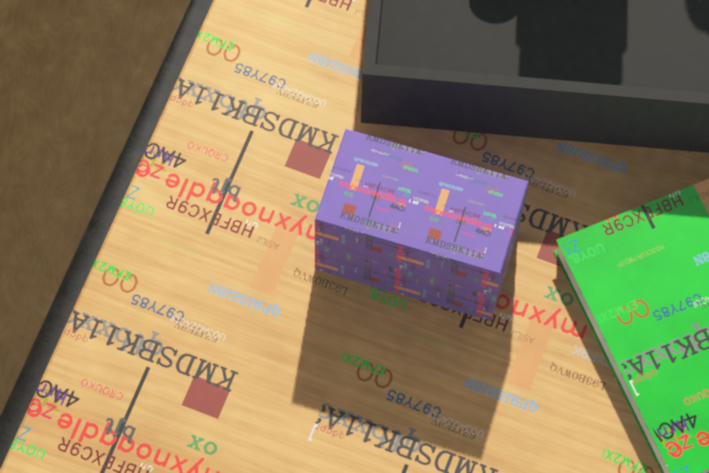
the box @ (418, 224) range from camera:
1.47 meters
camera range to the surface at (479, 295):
1.51 meters
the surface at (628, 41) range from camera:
1.61 meters
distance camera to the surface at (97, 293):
1.55 meters
